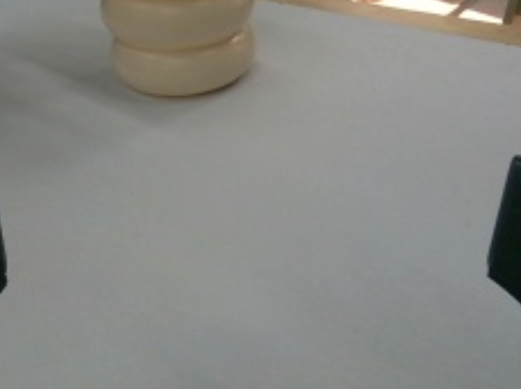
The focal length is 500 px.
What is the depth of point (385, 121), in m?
0.29
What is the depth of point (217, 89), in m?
0.34
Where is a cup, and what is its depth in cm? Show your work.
Location: (176, 3)
Edge pixels: (101, 4), (253, 4)
Size in the image = 253 − 101 = 152 px
Real size ≈ 9.8 cm
Distance = focal length × real size ÷ size in the image = 500 × 9.8 ÷ 152 = 32.2 cm
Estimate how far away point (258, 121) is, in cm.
30.2
